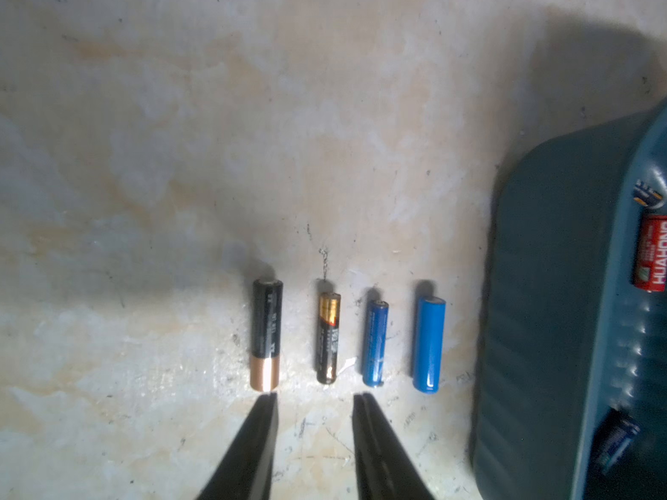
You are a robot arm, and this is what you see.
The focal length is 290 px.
is the gripper right of the blue battery located at (431, 305)
Format: JSON
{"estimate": false}

gripper-frame offset to the black-and-copper battery located at (328, 300) in cm? Format: JSON Positive means right and down and forward.
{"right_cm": 0.2, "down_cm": -0.3, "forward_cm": 5.1}

How far ahead of your fingertips is the blue battery located at (431, 305), counting only the way the gripper faces in cm? Format: JSON
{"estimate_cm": 5.9}

